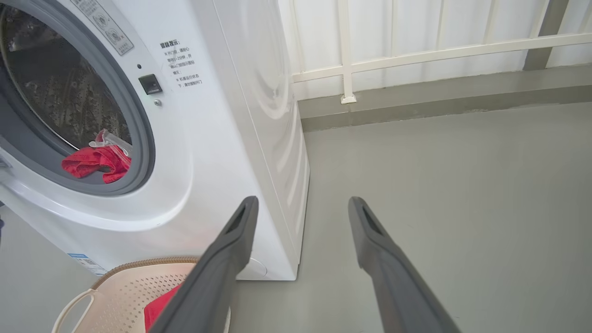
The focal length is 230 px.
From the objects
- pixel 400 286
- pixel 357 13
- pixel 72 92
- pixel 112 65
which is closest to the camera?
pixel 400 286

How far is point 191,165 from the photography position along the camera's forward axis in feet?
1.087

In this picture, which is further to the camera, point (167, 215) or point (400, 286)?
point (167, 215)

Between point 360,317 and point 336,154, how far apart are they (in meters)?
0.623

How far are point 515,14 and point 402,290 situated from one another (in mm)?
1447

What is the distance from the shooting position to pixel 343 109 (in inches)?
43.06

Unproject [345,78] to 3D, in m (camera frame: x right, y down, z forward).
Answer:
(0.246, -0.517, 1.090)

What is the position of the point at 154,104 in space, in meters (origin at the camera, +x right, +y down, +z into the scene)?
(-0.185, -0.107, 0.296)

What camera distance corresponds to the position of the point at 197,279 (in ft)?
0.218

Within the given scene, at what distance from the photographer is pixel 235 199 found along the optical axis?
364 millimetres

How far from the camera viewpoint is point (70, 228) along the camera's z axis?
1.595 feet

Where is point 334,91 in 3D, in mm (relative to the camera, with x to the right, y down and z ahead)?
(213, -506, 1209)

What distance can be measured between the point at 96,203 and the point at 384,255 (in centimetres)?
56.6

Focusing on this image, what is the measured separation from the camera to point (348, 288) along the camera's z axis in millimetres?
507

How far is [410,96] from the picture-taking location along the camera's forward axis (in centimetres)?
106.3

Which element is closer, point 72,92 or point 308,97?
point 72,92

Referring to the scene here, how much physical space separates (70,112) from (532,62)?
1.856 meters

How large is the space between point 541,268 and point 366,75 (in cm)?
106.5

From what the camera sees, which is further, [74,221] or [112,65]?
[74,221]

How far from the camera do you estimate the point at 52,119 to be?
465 millimetres

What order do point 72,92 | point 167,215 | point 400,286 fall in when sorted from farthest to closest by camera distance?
1. point 72,92
2. point 167,215
3. point 400,286

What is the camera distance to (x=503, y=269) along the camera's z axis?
1.525 feet

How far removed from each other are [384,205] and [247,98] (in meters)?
0.518
